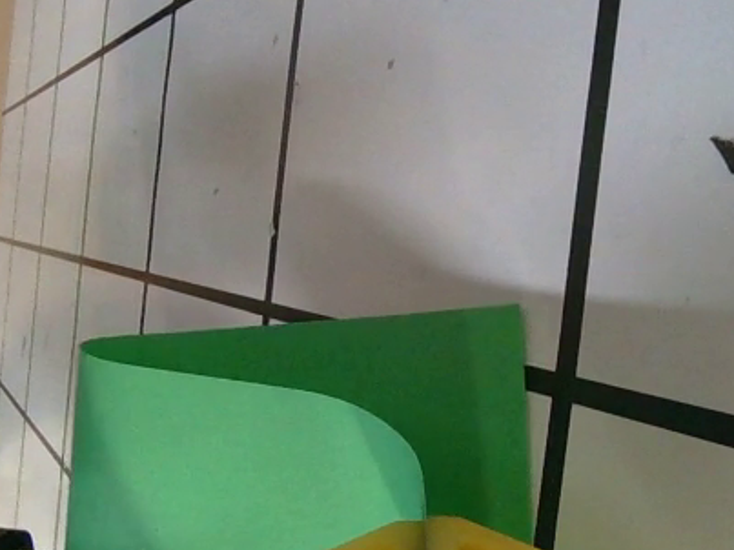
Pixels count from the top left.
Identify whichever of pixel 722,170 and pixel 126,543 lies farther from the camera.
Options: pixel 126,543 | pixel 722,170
pixel 126,543
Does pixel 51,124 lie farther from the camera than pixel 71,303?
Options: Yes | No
Yes
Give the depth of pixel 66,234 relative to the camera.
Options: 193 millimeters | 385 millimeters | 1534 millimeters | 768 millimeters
385 millimeters
